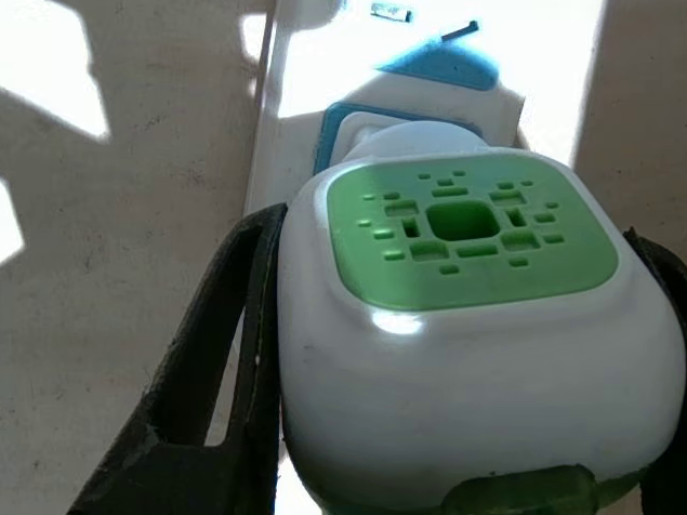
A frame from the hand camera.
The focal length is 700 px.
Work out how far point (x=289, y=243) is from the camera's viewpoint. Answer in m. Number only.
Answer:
0.098
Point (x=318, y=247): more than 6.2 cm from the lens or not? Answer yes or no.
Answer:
yes
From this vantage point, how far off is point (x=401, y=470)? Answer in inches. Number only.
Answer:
3.0
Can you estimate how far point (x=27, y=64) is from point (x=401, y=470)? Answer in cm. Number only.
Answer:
12.4
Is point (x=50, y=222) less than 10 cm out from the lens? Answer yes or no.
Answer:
no
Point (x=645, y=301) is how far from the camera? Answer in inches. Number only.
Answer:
3.2
